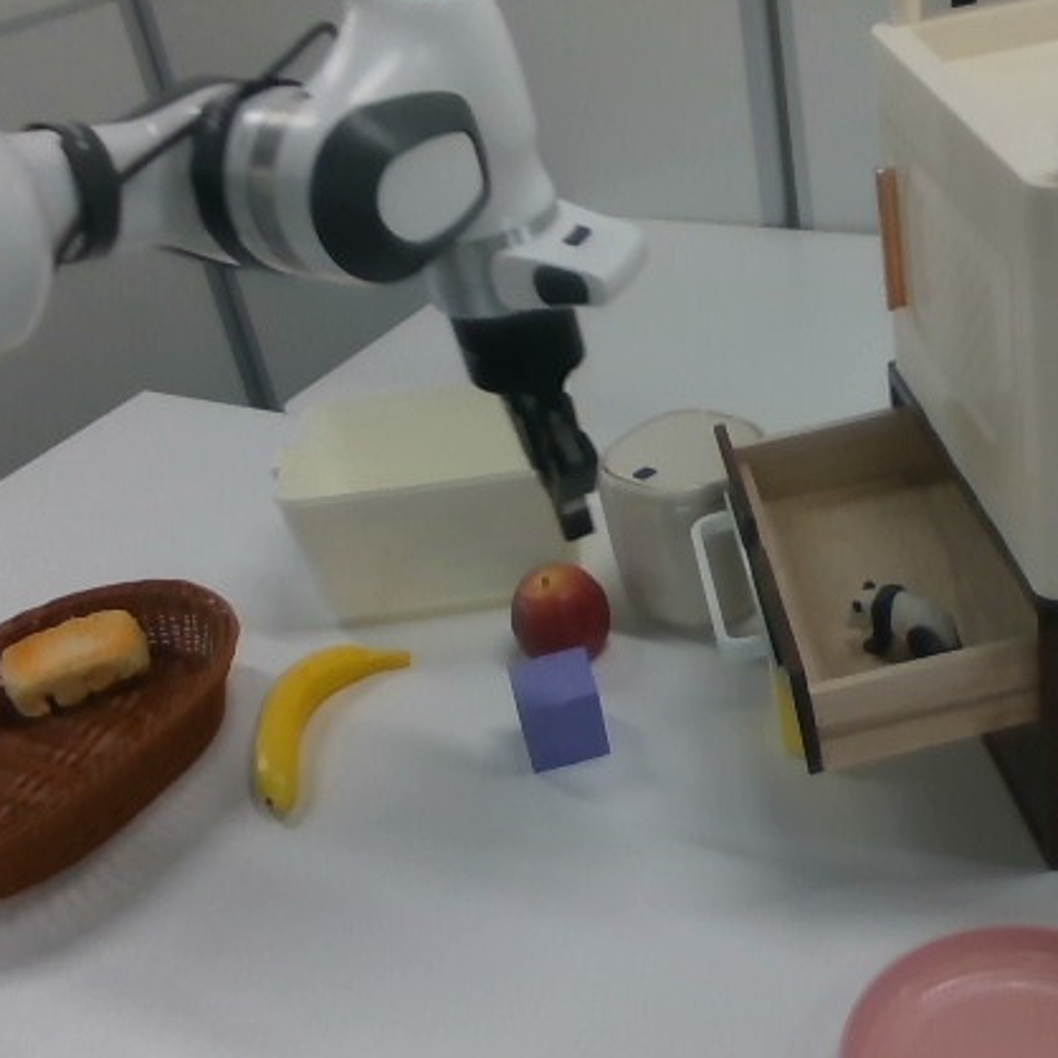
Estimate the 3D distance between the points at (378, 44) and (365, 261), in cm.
11.1
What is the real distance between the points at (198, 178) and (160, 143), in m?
0.028
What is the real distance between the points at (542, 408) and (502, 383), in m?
0.028
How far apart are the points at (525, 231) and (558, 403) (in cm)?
11.2
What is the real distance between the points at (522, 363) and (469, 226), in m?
0.092
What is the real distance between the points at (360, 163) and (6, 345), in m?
0.197
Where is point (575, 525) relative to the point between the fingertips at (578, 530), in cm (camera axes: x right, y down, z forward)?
0.0, -0.3, -2.0
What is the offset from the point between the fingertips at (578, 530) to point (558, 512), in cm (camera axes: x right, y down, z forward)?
-1.1, -1.1, -2.2
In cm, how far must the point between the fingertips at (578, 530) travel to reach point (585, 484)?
5.9
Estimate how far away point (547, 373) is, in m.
0.912
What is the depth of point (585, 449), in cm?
92.2
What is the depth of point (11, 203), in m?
0.605
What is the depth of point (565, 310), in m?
0.909
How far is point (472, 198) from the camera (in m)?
0.801
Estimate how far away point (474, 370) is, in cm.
91.7
